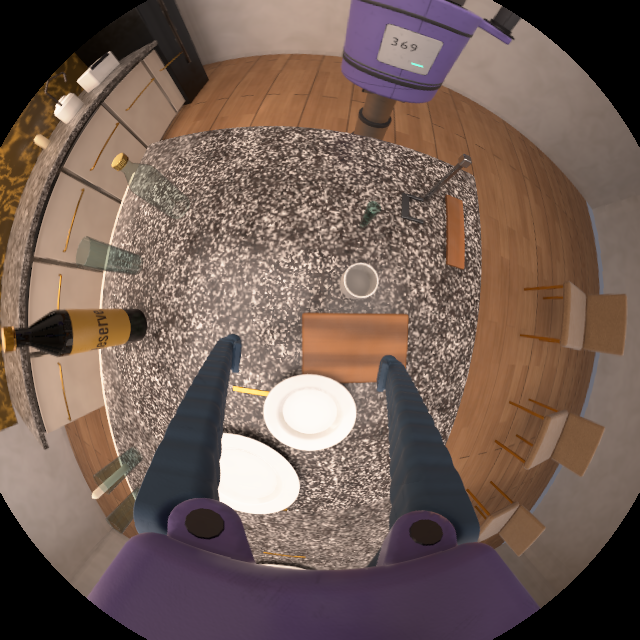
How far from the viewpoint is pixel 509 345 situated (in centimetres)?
138.1

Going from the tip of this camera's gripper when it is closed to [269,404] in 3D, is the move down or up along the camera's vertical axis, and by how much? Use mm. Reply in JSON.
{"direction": "down", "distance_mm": 101}

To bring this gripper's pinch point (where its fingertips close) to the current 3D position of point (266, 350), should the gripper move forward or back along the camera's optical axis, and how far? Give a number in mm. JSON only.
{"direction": "forward", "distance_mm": 108}

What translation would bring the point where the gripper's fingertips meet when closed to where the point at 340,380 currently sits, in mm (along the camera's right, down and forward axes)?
(51, 53, 92)

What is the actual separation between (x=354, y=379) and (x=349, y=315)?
0.387 feet

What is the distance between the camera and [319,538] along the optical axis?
436mm

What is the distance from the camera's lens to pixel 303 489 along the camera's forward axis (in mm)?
423

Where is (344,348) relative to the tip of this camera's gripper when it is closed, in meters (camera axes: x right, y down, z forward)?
(0.057, -0.007, 0.089)

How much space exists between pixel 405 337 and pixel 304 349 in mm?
189

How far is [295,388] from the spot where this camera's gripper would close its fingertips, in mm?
114

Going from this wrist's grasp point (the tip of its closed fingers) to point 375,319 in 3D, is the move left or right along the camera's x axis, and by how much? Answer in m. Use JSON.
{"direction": "right", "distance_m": 0.114}

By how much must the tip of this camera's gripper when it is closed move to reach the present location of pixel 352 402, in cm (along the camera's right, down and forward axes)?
(7.4, 9.7, 9.1)

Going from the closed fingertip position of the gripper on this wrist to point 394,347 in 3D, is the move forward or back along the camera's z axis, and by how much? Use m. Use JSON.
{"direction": "forward", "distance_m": 0.093}

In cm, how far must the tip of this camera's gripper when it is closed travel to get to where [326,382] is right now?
10.3

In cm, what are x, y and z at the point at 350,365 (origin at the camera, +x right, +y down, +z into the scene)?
(5.5, 8.2, 38.8)

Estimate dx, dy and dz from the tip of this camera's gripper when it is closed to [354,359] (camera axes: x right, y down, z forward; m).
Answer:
(0.076, 0.013, 0.091)

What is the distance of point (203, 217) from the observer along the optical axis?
15.23 inches

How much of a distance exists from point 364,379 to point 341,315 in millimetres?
127

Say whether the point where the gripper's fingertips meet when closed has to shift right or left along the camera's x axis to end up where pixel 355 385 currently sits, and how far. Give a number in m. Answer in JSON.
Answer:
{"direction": "right", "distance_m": 0.084}

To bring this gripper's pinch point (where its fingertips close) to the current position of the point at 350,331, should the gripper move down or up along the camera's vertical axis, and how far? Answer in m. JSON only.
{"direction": "up", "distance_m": 0.038}
